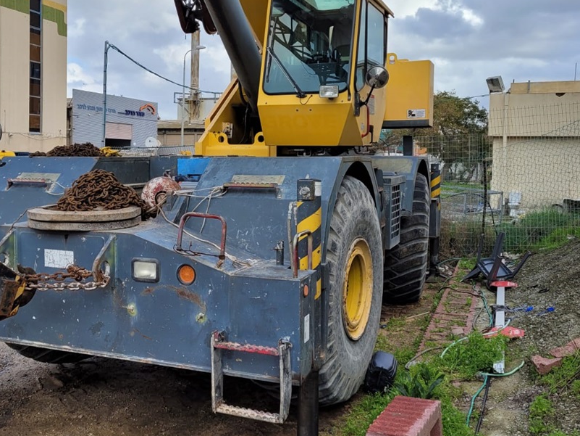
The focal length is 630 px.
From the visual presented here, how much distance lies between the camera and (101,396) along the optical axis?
4.42 metres

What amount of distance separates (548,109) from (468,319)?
12827mm

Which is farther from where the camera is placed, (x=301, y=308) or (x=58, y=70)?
(x=58, y=70)

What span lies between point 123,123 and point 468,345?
32937 mm

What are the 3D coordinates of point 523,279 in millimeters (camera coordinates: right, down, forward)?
(2870, 751, 8079)

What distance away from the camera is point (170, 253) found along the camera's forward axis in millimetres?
3124

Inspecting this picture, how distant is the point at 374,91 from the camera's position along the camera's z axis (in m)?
5.66

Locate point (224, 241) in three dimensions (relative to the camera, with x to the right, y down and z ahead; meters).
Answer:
(-0.34, 0.12, 3.21)

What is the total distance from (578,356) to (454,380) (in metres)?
0.89

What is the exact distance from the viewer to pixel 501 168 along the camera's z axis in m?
17.3

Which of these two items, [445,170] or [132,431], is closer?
[132,431]

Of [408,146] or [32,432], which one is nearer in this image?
[32,432]

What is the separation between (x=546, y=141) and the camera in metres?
17.3

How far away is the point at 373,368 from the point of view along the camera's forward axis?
14.6 feet

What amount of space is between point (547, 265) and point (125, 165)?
6.03 meters

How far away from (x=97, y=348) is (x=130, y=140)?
111 feet

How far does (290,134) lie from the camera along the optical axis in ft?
16.2

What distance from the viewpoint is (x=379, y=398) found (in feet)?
14.2

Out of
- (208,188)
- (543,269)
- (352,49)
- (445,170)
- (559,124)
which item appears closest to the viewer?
(208,188)

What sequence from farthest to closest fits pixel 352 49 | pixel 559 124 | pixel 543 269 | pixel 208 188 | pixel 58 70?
pixel 58 70 > pixel 559 124 > pixel 543 269 > pixel 352 49 > pixel 208 188

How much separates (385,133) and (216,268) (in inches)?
298

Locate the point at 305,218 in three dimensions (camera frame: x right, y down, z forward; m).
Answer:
(0.07, 0.00, 3.18)

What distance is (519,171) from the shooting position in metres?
17.0
